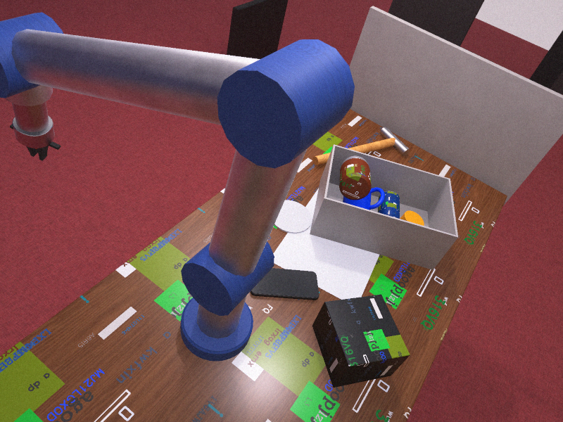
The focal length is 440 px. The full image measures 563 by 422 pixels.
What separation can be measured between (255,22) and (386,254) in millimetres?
2149

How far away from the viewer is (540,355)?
1.852m

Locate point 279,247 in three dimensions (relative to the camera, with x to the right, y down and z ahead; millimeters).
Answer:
(-5, 82, 980)

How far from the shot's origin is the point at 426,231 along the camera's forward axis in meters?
0.954

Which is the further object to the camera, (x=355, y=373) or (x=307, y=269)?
(x=307, y=269)

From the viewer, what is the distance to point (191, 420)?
0.701 m

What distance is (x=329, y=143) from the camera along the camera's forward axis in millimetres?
1290

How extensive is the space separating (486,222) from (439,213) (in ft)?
0.674

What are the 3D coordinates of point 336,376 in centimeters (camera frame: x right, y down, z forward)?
(9.5, 28.9, 77.3)

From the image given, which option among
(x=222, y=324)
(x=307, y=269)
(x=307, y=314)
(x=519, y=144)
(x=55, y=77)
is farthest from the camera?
(x=519, y=144)

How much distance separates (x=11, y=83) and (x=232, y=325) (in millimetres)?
496

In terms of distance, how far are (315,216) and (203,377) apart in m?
0.426

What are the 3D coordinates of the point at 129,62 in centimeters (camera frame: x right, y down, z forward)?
(-17.4, -17.0, 50.8)

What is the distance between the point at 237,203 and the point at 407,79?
37.82 inches

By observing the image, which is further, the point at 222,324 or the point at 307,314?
the point at 307,314

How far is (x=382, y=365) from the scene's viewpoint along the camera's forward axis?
766 mm

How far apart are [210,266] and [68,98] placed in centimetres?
212.2

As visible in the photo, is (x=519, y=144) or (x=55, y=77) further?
(x=519, y=144)

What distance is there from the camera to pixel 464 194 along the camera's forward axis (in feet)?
4.140

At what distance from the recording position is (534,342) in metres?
1.890

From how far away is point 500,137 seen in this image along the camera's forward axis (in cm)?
123.9

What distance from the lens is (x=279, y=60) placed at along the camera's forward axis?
0.407 metres

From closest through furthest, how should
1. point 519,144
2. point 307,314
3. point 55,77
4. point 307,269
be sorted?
1. point 55,77
2. point 307,314
3. point 307,269
4. point 519,144
